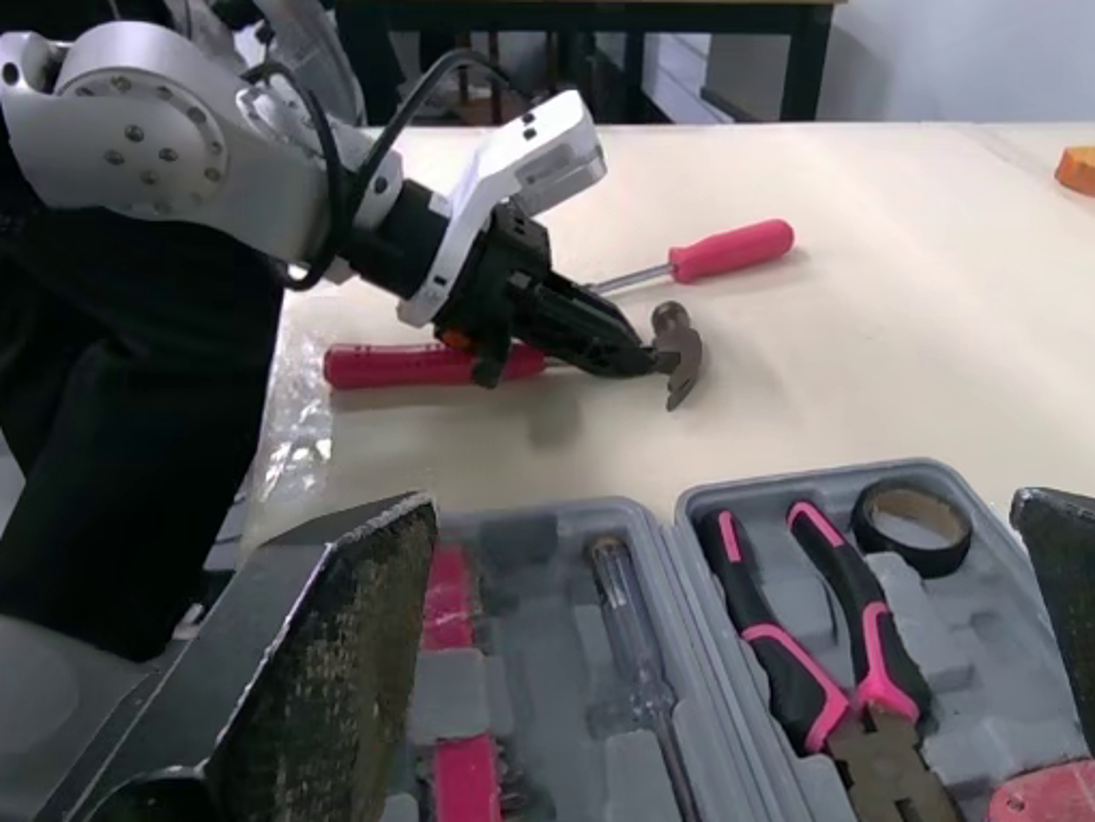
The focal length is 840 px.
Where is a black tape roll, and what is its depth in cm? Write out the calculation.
Position in the image: (896, 498)
Edges: (857, 502), (967, 551)
Apparent size = √((967 − 857)² + (551 − 502)²) = 120 px
Actual size ≈ 4.2 cm
Distance from the camera = focal length × actual size / apparent size = 840 × 4.2 / 120 = 29.4 cm
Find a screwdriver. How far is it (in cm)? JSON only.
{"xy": [758, 243], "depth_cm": 49.3}
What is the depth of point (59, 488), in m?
0.755
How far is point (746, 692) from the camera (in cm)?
24.7
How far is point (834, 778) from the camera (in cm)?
22.8
